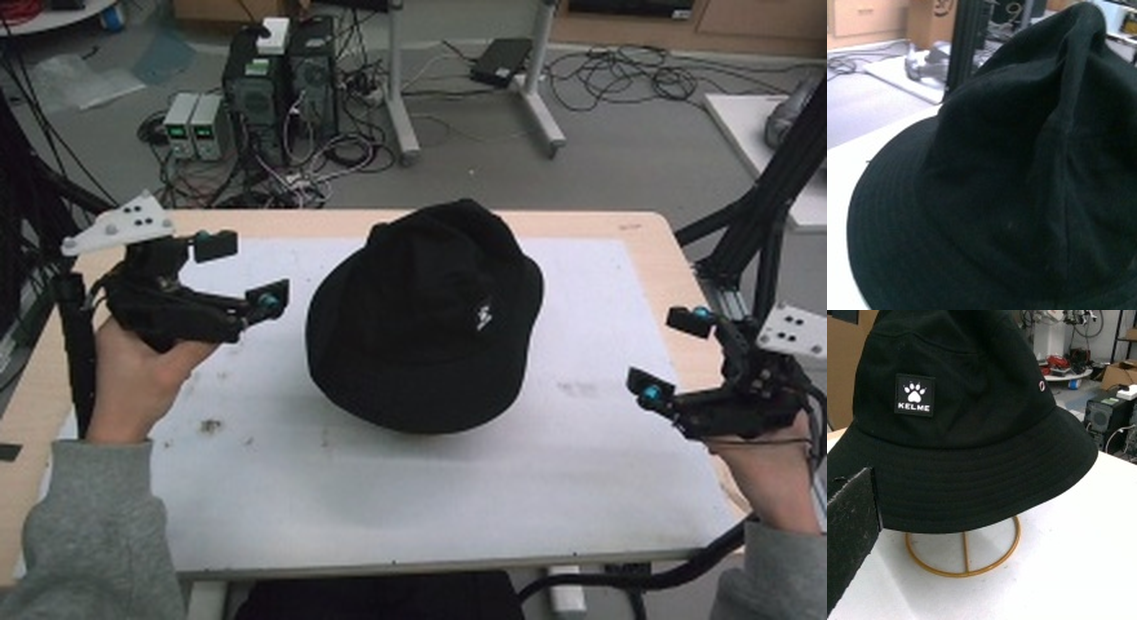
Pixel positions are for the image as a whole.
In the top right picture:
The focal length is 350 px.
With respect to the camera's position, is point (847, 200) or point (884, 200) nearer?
point (884, 200)

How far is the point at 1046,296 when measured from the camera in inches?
7.13

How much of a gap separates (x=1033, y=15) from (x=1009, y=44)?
154.88 inches

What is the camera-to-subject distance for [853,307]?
339 mm

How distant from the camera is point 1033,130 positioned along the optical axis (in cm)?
19.6

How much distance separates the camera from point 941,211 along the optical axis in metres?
0.21

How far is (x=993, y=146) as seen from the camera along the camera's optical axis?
0.21 metres

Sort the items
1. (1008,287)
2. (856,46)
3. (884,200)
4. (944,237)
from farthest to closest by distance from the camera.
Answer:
(856,46)
(884,200)
(944,237)
(1008,287)

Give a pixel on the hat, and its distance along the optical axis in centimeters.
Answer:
(1040, 202), 17.7 centimeters

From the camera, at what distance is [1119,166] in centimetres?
20.3

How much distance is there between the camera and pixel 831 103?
2.01 metres

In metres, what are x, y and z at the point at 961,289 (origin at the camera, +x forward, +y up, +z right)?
(0.194, -0.075, -0.012)

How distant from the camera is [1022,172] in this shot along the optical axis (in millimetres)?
195

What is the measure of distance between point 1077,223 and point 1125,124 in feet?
0.19

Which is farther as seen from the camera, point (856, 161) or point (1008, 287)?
point (856, 161)

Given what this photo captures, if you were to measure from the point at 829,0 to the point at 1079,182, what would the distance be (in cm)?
291.2

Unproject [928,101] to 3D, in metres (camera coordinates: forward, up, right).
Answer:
(2.248, 0.344, -0.347)

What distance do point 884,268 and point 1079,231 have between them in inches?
4.70
